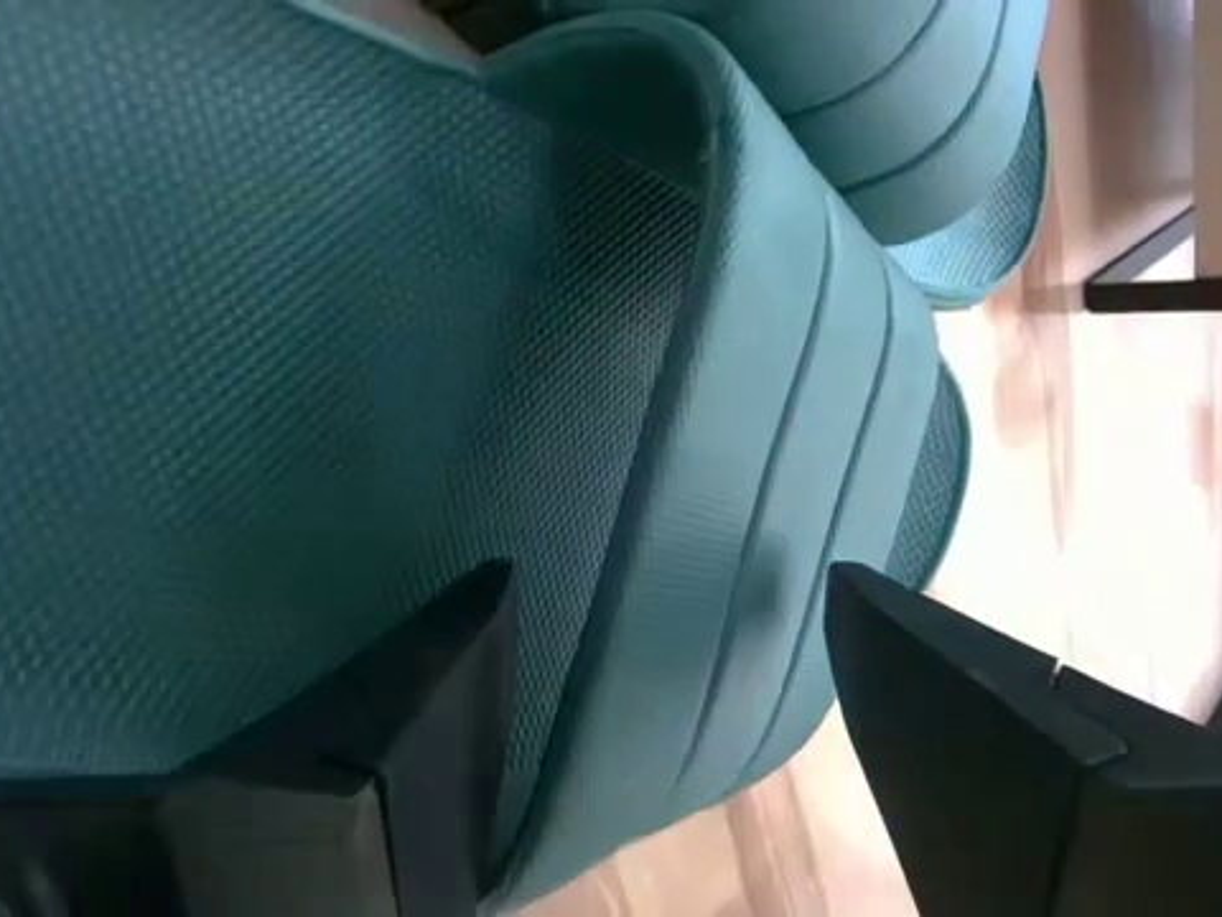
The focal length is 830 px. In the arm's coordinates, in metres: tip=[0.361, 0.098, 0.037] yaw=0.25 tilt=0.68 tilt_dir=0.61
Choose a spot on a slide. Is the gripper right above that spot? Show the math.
Slide: at (759, 587)
Where the gripper would land: (695, 590)
Offset right in the picture ≈ 0.006 m
Offset up in the picture ≈ 0.000 m
Picture right, in the arm's axes = (cos(yaw), sin(yaw)) = (cos(0.25), sin(0.25)) = (0.969, 0.247)
Picture up, in the arm's axes = (-sin(yaw), cos(yaw)) = (-0.247, 0.969)
Move = offset right * picture right + offset up * picture up = 0.006 * (0.969, 0.247) + 0.000 * (-0.247, 0.969) = (0.006, 0.001) m
Goal = tip + move = (0.361, 0.098) + (0.006, 0.001) = (0.367, 0.099) m
Distance to move = sqrt(0.006^2 + 0.001^2) = 0.006 m
Lined up (within 0.02 m)? 0.006 < 0.02, so yes
